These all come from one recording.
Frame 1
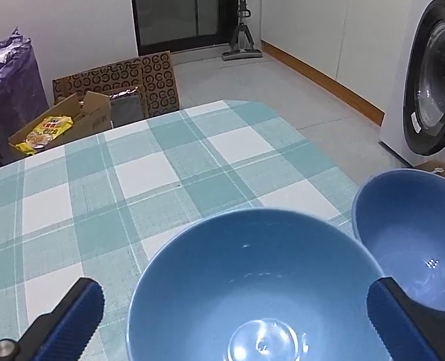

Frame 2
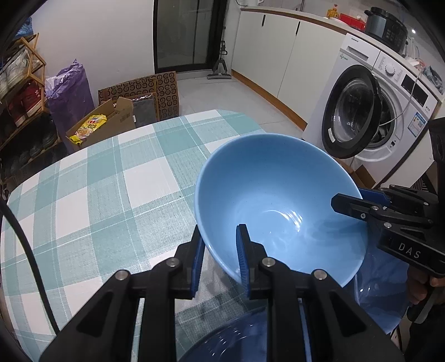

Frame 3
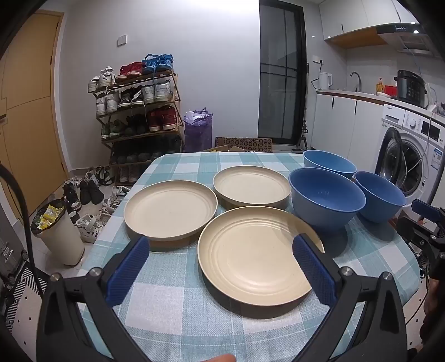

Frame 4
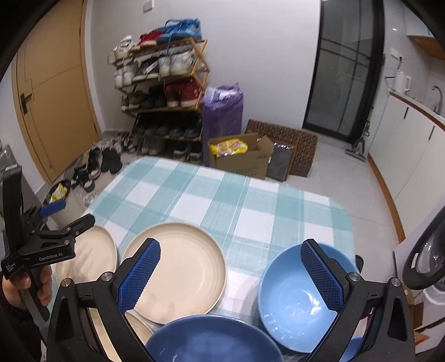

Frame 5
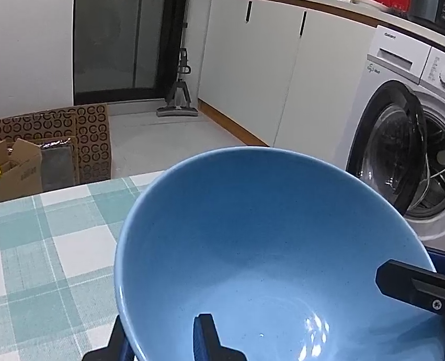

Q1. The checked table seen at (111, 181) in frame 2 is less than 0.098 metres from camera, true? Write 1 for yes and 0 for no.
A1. 0

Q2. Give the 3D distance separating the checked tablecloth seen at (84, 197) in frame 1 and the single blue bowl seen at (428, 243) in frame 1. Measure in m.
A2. 0.432 metres

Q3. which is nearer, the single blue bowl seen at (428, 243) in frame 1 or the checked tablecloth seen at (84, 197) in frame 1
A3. the single blue bowl

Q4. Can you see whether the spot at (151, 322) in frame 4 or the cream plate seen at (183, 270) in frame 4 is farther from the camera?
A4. the cream plate seen at (183, 270) in frame 4

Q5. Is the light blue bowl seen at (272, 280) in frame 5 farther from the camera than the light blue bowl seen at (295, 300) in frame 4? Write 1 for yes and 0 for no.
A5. 0

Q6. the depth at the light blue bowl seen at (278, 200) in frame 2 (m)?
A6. 0.206 metres

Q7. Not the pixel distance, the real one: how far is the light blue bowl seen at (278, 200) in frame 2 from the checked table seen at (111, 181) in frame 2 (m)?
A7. 0.251 metres

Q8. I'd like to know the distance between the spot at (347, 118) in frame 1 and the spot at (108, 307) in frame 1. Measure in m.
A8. 1.394 metres

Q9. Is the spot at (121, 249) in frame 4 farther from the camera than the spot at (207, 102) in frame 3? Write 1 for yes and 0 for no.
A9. 0

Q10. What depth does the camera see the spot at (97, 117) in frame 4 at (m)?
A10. 1.415 metres

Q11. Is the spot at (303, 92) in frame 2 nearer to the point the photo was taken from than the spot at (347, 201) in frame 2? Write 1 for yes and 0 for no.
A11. 0

